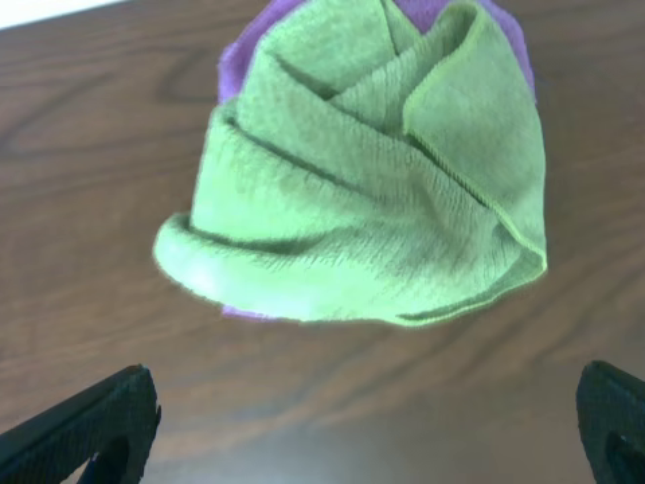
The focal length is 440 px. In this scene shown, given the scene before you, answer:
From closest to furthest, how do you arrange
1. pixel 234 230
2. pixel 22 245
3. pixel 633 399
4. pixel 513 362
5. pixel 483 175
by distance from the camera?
1. pixel 633 399
2. pixel 483 175
3. pixel 234 230
4. pixel 513 362
5. pixel 22 245

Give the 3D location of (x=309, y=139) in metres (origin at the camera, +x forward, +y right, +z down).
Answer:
(0.214, -0.006, -0.050)

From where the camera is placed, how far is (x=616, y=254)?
0.27m

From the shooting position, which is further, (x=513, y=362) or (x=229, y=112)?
(x=513, y=362)

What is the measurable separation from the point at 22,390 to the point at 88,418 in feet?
0.90

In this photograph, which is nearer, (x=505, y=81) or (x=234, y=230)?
(x=505, y=81)

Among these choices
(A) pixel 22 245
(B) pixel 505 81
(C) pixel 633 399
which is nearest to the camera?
(C) pixel 633 399

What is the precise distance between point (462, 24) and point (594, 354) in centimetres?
21.3

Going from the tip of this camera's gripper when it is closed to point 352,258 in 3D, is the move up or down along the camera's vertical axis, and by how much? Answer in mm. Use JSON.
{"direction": "up", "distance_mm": 26}

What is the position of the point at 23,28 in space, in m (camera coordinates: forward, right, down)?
(0.367, -0.239, -0.171)

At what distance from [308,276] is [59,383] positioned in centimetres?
19.5

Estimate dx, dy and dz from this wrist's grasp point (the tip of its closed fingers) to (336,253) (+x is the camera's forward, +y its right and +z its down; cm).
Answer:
(12.9, 0.0, -2.9)

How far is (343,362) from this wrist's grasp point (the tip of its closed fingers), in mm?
190

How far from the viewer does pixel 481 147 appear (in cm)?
22.0

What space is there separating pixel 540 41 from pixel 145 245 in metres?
0.33

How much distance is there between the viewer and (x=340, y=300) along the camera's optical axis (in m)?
0.23

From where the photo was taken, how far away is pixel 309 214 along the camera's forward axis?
0.757 ft

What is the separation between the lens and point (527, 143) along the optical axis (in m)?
0.22

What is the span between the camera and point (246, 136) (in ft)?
0.74

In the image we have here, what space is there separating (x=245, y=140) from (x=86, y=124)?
0.609 feet

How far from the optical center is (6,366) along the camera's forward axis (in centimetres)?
30.5

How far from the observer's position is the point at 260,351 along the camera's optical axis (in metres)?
0.29

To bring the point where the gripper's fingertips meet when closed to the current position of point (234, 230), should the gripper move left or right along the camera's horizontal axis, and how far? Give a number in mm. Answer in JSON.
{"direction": "left", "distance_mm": 56}

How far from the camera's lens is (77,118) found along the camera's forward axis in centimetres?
34.2

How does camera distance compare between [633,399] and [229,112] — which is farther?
[229,112]

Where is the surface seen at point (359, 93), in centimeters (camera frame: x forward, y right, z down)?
(20.7, 1.8, -7.1)

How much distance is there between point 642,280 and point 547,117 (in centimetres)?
12.9
